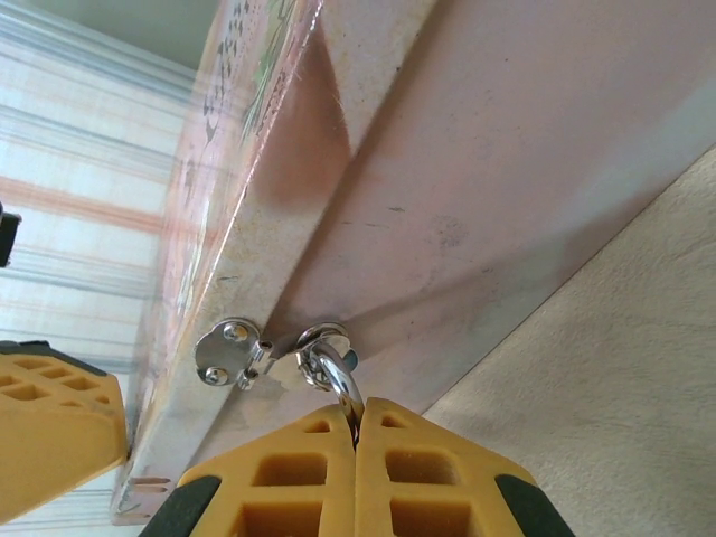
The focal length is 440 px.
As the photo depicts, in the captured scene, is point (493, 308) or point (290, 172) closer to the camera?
point (290, 172)

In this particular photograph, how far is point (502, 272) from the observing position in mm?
102

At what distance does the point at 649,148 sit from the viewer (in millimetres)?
82

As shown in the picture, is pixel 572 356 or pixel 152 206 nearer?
pixel 572 356

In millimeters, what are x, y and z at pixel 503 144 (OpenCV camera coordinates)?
(25, -21, 75)

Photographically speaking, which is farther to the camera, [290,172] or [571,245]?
[571,245]

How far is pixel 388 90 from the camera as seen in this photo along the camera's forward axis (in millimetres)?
63

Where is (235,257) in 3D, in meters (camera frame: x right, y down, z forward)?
(-0.022, -0.002, 0.079)

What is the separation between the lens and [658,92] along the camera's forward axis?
2.84 inches

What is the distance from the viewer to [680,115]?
0.077m

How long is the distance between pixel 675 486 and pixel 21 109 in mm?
798

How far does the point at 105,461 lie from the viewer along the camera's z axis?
0.129 meters

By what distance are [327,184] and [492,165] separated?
0.099ft

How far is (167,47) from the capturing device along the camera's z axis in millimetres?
704

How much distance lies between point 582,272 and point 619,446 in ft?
0.131

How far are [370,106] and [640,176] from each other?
0.196 ft

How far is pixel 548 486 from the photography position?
103mm

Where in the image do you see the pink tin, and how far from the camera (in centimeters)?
(503, 145), 7.5 centimeters
